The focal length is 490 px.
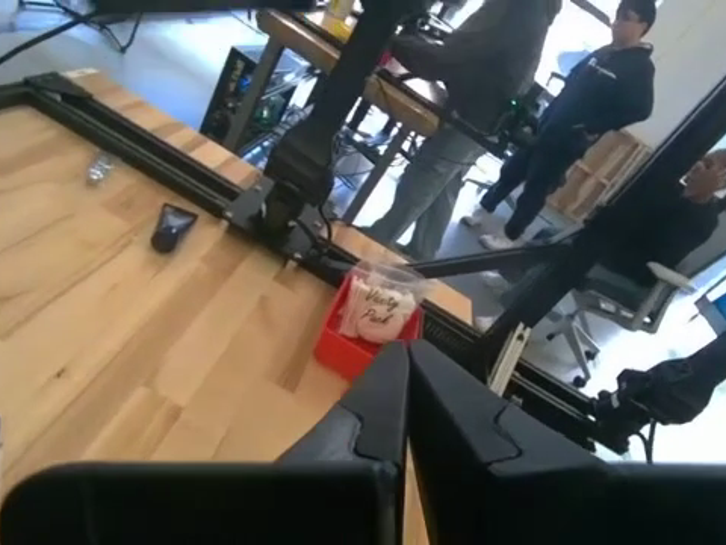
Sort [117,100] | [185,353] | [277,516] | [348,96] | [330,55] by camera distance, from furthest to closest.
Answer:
[330,55], [117,100], [348,96], [185,353], [277,516]

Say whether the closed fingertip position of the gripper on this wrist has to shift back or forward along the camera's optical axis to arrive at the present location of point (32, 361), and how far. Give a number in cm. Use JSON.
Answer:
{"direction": "forward", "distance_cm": 29.7}

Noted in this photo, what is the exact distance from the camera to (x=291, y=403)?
0.51 meters

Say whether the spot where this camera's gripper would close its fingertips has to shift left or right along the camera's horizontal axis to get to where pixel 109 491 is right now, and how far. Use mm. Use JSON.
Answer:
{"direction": "left", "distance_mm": 29}

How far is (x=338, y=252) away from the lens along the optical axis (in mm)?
750

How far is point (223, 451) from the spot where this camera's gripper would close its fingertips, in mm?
378

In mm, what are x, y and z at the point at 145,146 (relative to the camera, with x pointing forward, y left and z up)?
(706, 312, 182)

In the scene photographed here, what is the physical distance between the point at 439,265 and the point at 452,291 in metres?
0.23

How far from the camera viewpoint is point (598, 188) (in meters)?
4.53

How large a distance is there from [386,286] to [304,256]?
0.422ft

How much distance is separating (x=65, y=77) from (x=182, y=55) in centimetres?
276.2

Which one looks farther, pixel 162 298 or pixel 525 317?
pixel 525 317

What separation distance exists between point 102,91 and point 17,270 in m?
0.43

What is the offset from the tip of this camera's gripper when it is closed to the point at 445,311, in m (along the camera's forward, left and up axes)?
(0.636, -0.114, -0.039)

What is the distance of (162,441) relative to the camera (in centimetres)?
41.3

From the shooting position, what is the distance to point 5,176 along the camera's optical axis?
0.54 meters

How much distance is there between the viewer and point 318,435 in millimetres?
63

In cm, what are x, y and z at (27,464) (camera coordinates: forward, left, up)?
(35.0, 24.1, -13.8)

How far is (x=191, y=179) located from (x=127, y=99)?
8.78 inches

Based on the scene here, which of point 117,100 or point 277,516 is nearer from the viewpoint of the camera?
point 277,516

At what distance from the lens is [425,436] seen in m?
0.09

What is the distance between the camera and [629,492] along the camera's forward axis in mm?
34

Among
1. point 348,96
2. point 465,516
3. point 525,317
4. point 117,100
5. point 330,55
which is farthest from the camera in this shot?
point 330,55

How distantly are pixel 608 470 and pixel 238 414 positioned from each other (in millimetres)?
471

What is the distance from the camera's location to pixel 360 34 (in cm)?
54.9

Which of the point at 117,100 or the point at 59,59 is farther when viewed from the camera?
the point at 59,59

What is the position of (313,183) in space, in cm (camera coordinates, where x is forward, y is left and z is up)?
(63.4, 6.3, 11.4)
